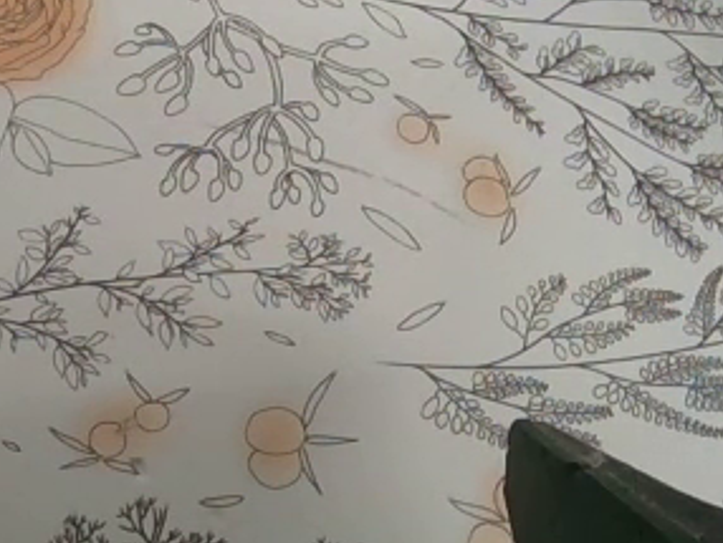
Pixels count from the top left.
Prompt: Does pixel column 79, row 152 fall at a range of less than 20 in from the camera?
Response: Yes

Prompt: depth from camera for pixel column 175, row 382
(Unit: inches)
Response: 7 in

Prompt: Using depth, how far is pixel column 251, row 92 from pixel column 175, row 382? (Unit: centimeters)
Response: 6 cm

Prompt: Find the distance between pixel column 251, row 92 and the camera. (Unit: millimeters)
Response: 203 mm

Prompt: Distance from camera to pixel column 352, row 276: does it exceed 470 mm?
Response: No

